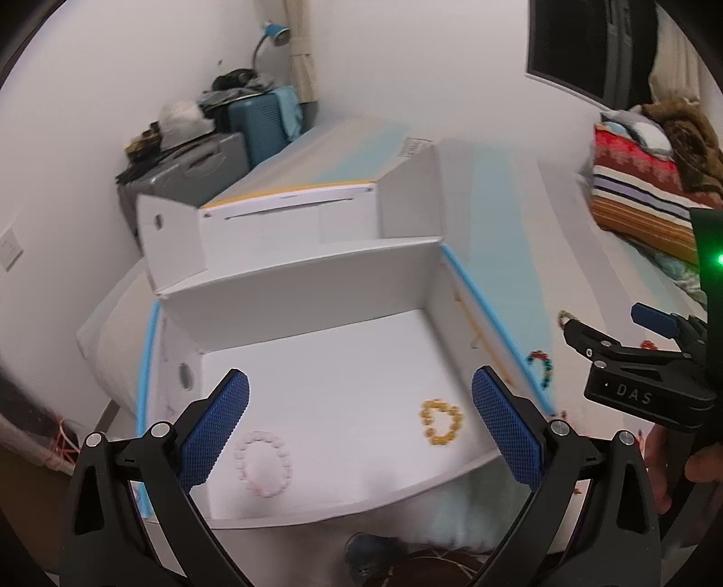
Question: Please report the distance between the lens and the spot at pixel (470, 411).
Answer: 11.4 in

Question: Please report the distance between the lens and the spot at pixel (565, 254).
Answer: 21.1 in

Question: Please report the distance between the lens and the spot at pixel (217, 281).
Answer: 10.4 in

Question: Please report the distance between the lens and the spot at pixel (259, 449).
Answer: 10.1 in

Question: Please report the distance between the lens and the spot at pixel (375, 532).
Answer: 8.2 in

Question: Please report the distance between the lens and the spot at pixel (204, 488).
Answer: 8.4 in

